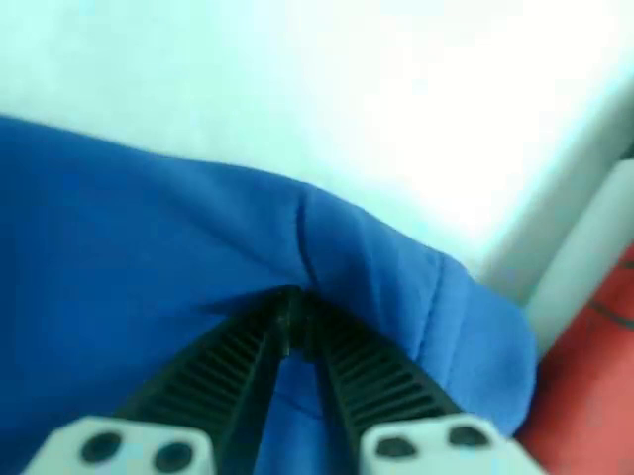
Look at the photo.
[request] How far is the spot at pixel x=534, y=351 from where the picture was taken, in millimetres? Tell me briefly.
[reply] Roughly 107 mm.
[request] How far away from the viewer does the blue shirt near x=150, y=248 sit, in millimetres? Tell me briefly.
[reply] Somewhere near 112 mm.
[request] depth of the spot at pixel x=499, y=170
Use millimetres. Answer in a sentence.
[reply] I'd estimate 115 mm.
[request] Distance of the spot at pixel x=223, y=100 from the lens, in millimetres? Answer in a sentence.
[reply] It's about 108 mm away.
